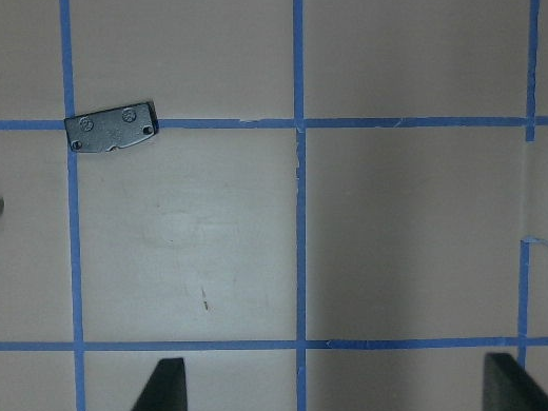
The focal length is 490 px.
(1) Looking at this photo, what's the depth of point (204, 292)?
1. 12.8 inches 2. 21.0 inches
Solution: 2
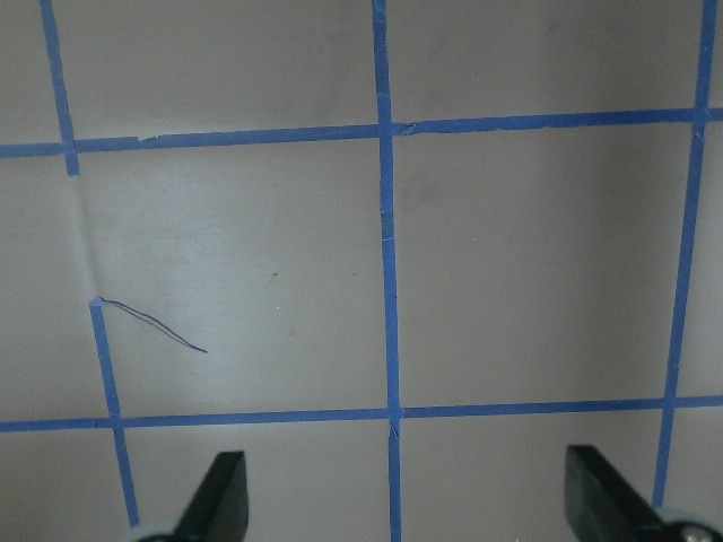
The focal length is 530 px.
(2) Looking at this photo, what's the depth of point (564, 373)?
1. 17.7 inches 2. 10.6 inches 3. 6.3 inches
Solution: 1
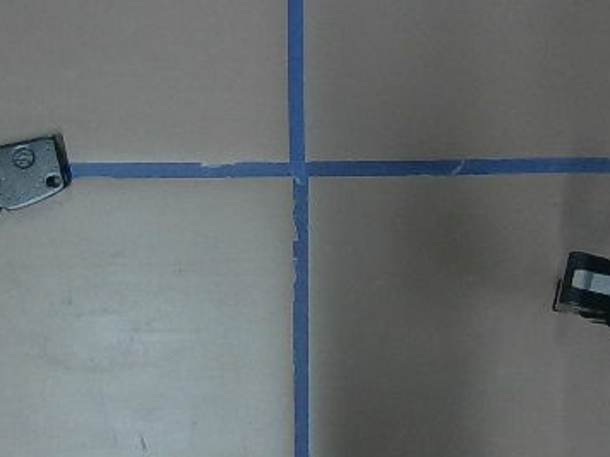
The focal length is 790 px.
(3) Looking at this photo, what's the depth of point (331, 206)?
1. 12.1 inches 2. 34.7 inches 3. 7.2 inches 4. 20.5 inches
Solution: 4
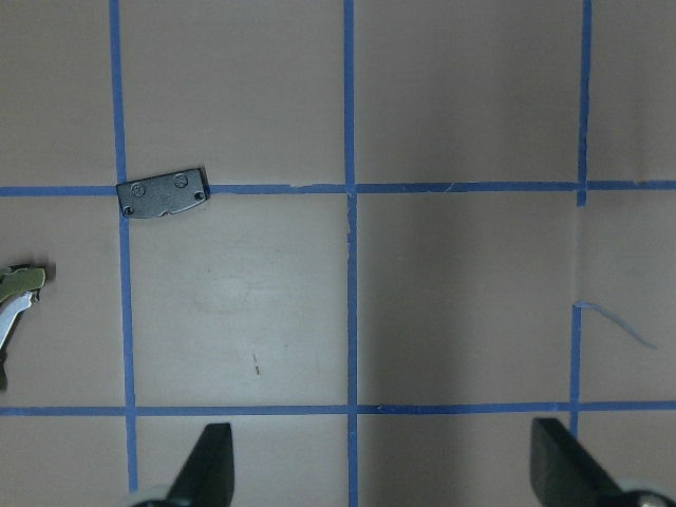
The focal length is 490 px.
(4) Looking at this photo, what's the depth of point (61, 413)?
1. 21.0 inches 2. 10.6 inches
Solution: 1
